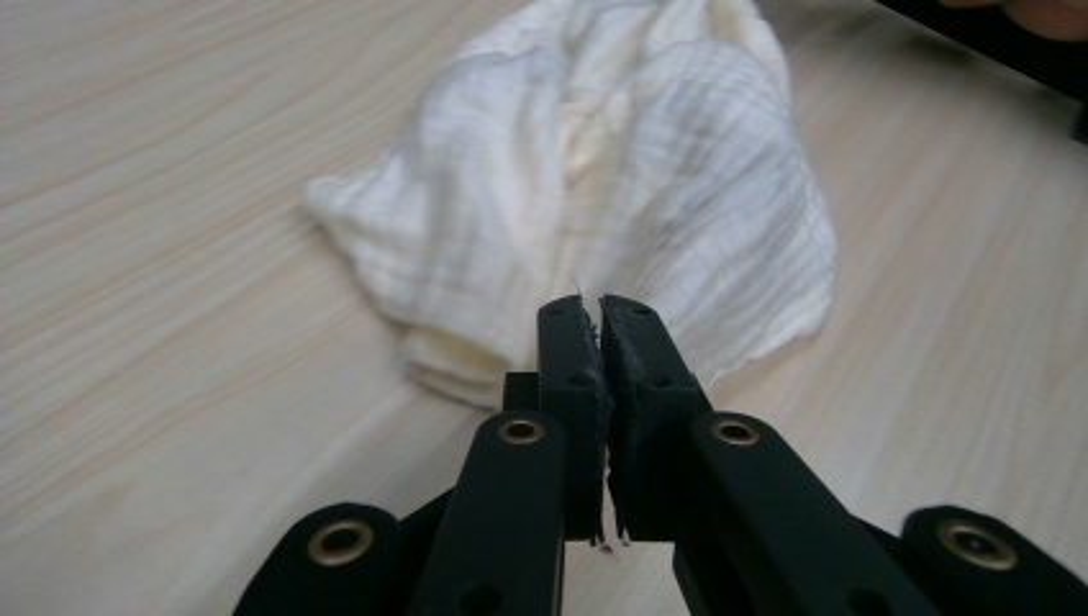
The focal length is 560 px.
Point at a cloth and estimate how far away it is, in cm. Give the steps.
Pixel: (604, 155)
Opposite edges: (315, 220), (813, 179)
Span in pixels = √((813 − 315)² + (220 − 179)²) = 500 px
True span ≈ 16.9 cm
Depth = focal length × true span ÷ span in pixels = 560 × 16.9 ÷ 500 = 18.9 cm
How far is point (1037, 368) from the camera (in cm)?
20.1
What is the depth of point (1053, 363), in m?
0.202
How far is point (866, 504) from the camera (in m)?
0.167
